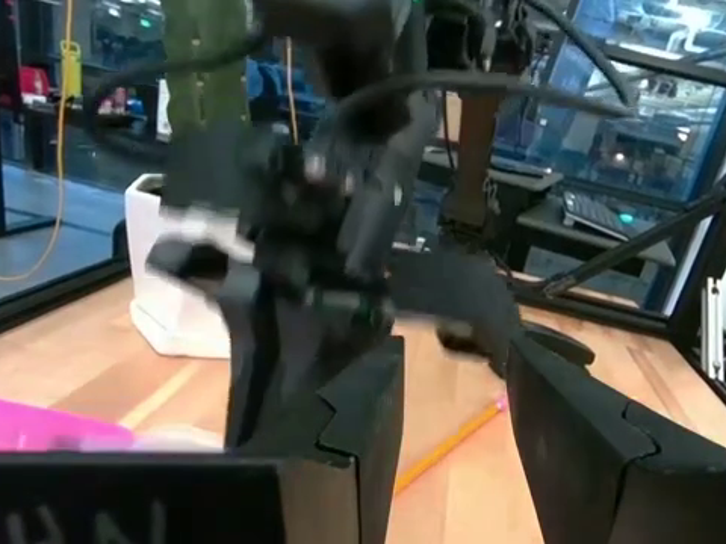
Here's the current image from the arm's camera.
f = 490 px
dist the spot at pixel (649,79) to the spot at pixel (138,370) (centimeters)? That's roughly 357.5 centimeters.
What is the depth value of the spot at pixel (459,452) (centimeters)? About 38.0 centimeters from the camera.
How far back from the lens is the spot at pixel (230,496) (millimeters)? I'd say 36 millimeters.
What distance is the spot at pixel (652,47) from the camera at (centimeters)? Depth: 304.6 centimeters.
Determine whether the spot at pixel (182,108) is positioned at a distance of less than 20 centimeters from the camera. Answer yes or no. no
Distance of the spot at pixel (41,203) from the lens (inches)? Depth: 136.5 inches.
